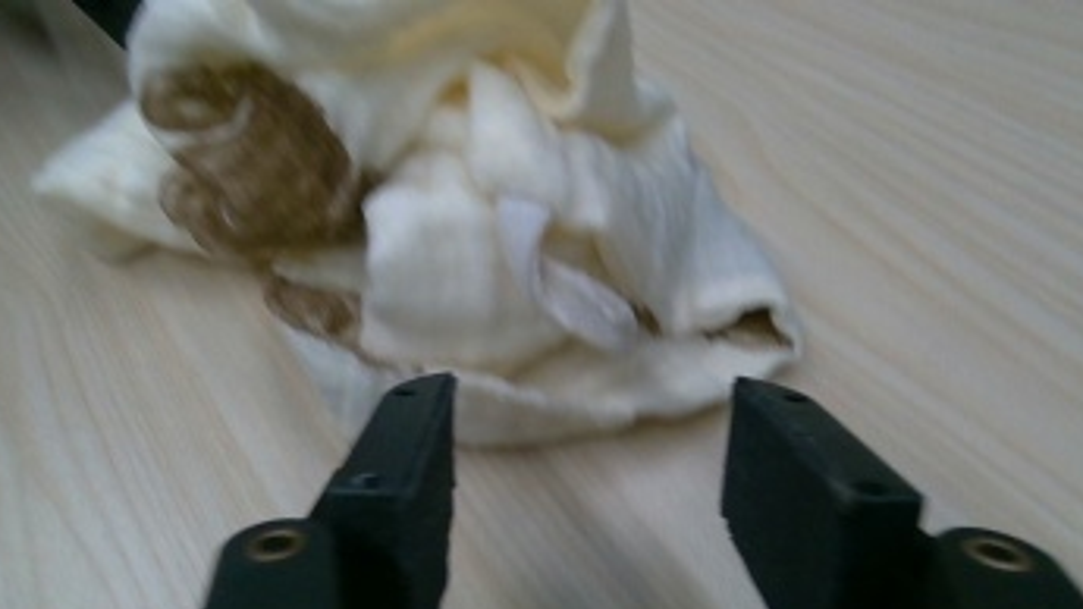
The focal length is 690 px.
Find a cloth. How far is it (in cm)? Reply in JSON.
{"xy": [488, 237], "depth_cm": 11.7}
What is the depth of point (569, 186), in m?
0.124
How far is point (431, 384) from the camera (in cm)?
9.0
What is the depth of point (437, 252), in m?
0.114
